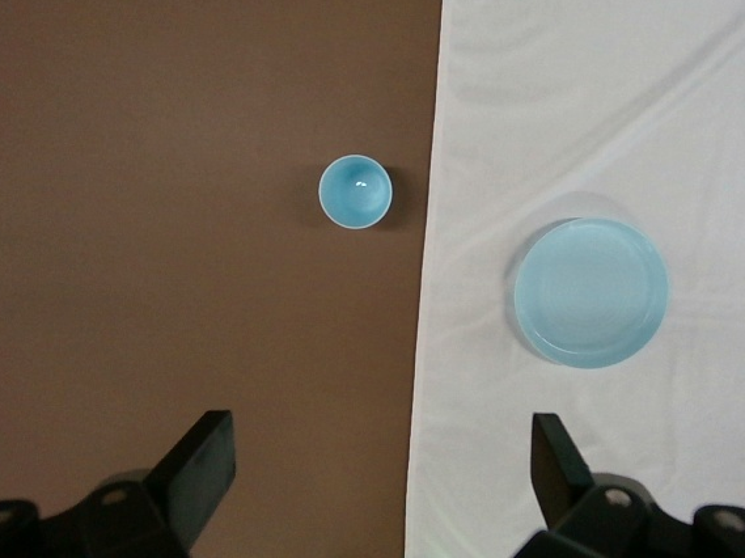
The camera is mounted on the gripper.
### Would making a life-size cutout of the blue plate at (591,288) as large as the blue cup at (355,187) really is require scaling it up?
no

### If the left arm grips the blue plate at (591,288) across its width and the right arm grips the blue cup at (355,187) the same way, which arm's gripper is open narrower, right arm or left arm?
right arm

